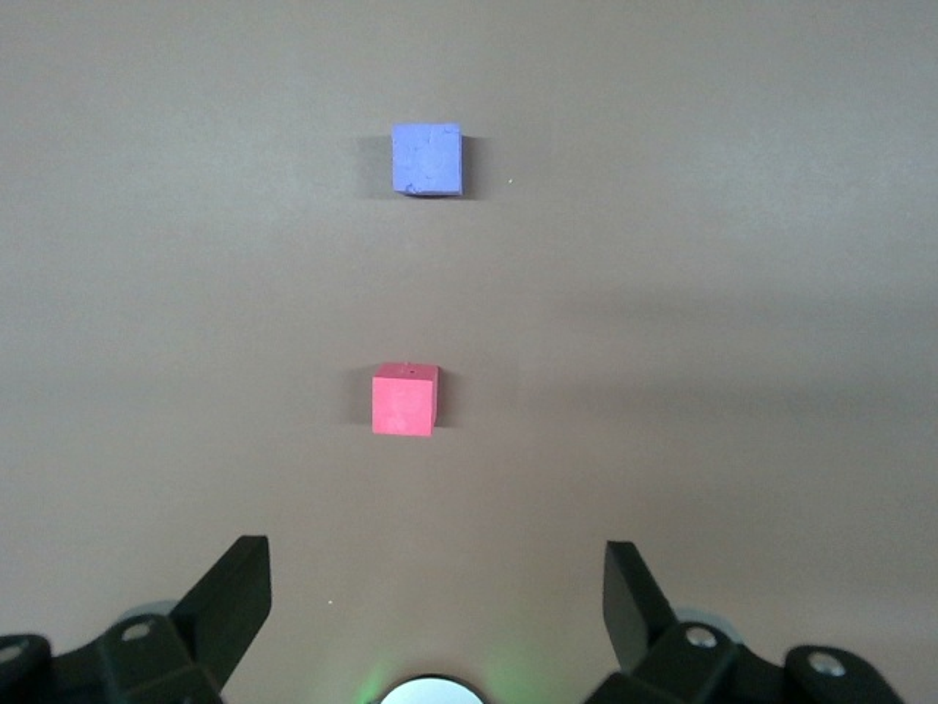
**Move the jaws to point at the purple cube at [427, 159]: how far each way, in cm?**
left by 3.2 / up by 21.1

**my fingertips and the red-pink cube at [405, 401], less than 19 centimetres apart? Write 1 for yes and 0 for no.**
0

**The purple cube at [427, 159] — how far ahead of the fingertips along the approach axis, in cm? Number only.**
37.0

